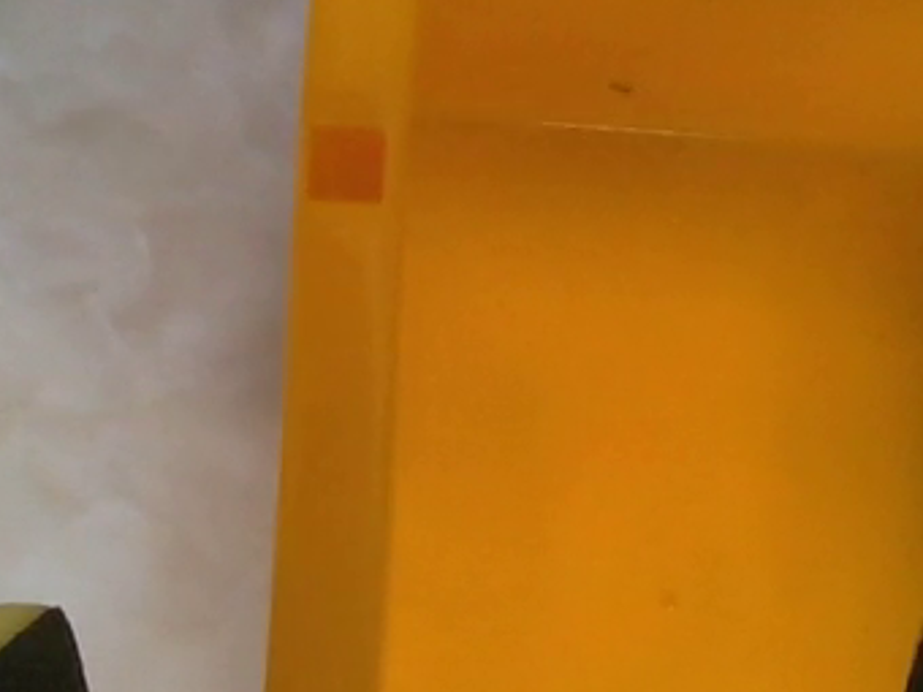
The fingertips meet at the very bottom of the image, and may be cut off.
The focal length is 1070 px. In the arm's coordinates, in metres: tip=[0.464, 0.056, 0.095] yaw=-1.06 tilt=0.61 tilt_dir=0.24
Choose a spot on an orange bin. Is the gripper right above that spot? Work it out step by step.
Orange bin: pixel (332, 432)
Where the gripper would land: (399, 555)
Gap right in the picture ≈ -0.014 m
Gap up in the picture ≈ 0.019 m
Picture right, in the arm's axes = (cos(yaw), sin(yaw)) = (cos(-1.06), sin(-1.06)) = (0.489, -0.872)
Picture up, in the arm's axes = (-sin(yaw), cos(yaw)) = (0.872, 0.489)
Move = gap right × picture right + gap up × picture up = -0.014 × (0.489, -0.872) + 0.019 × (0.872, 0.489) = (0.010, 0.021) m
Goal = tip + move = (0.464, 0.056) + (0.010, 0.021) = (0.474, 0.077) m
Distance to move = √(0.010² + 0.021²) = 0.023 m
Lined up (within 0.02 m)? 0.023 ≥ 0.02, so no
